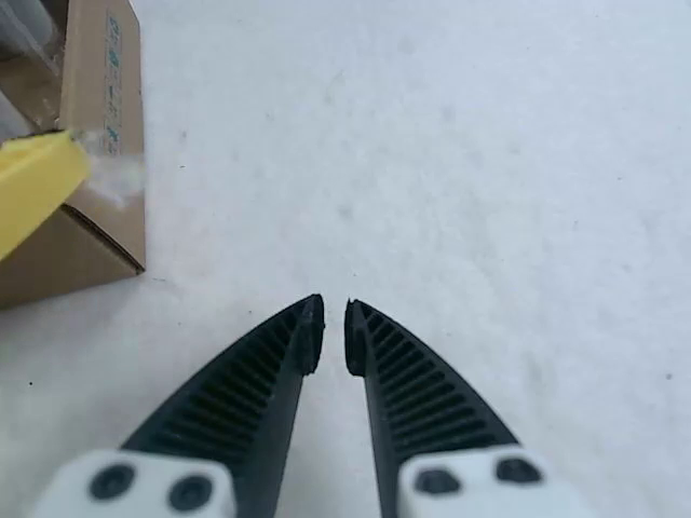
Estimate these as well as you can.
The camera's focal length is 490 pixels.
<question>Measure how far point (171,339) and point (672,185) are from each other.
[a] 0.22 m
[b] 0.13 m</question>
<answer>[a] 0.22 m</answer>
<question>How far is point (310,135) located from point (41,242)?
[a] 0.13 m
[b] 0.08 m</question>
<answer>[a] 0.13 m</answer>
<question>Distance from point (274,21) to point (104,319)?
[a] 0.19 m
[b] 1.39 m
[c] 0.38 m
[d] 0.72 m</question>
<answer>[a] 0.19 m</answer>
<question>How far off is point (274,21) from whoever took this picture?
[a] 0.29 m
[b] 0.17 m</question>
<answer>[a] 0.29 m</answer>
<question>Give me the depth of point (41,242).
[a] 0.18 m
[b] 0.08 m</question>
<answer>[a] 0.18 m</answer>
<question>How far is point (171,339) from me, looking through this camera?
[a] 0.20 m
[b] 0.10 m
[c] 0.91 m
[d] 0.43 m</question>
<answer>[a] 0.20 m</answer>
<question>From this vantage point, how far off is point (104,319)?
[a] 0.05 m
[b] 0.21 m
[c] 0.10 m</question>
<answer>[b] 0.21 m</answer>
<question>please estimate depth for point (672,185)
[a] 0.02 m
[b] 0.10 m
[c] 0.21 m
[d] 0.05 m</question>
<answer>[c] 0.21 m</answer>
